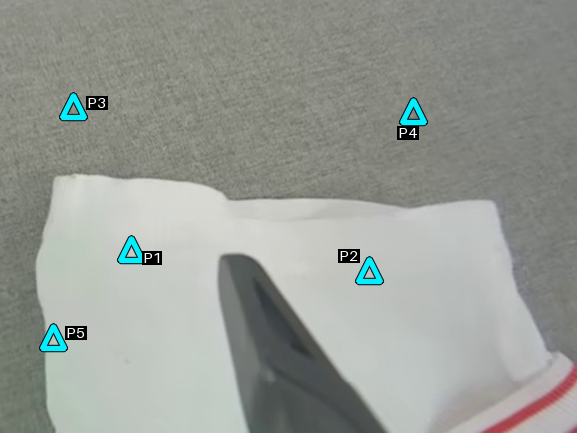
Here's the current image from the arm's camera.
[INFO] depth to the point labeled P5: 179 mm.
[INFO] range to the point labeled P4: 249 mm.
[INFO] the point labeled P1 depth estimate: 193 mm.
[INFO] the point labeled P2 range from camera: 214 mm.
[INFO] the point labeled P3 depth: 212 mm.
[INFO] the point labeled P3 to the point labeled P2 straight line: 114 mm.
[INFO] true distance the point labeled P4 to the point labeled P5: 154 mm.
